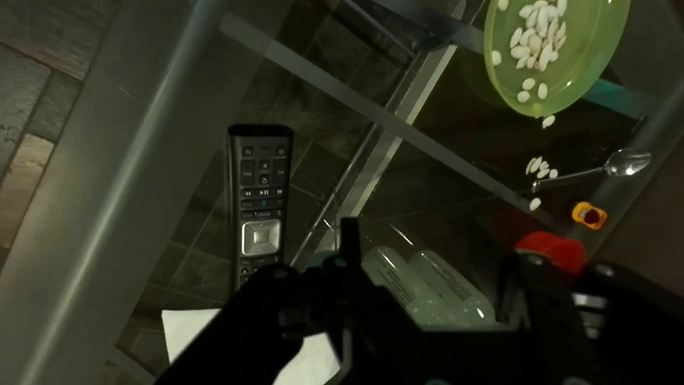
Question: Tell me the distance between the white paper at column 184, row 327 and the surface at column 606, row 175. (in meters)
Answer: 0.577

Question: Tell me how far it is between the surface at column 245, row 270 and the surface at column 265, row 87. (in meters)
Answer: 0.159

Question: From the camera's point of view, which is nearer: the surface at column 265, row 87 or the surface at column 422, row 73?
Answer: surface at column 265, row 87

